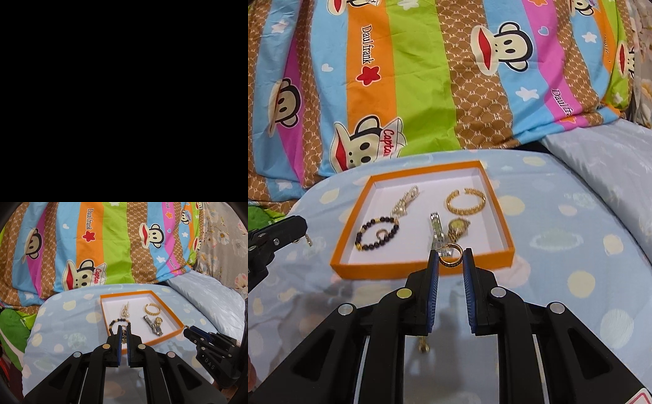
Looking through the camera, the surface at 143,269 is about 49.6 cm away.
The distance from the camera to the surface at 73,350 comes out to 18.3 cm.
Measured from the camera, the surface at 150,286 is 46.5 cm away.
Of the surface at 47,265 and the surface at 118,333, the one nearer the lens is the surface at 118,333.
As far as I can tell, the surface at 50,321 is 23.0 cm from the camera.
